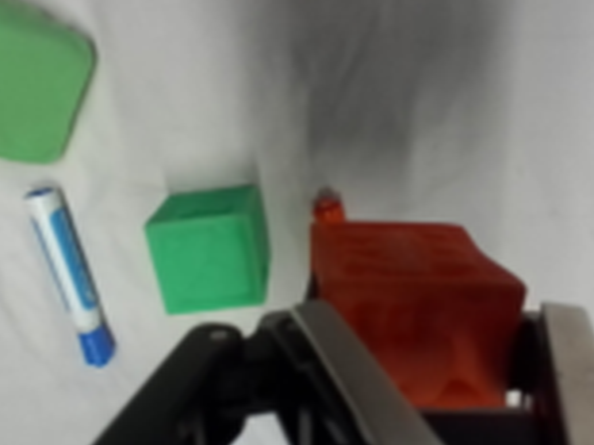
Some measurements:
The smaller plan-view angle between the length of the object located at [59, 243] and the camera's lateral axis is 80°.
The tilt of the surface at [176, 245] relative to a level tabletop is 3°.
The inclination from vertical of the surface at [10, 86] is 50°.
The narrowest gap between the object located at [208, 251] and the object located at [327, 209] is 2.9 centimeters.
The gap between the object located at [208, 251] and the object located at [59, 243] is 6.3 centimeters.
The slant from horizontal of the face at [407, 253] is 88°.
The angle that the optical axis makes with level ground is 71°.
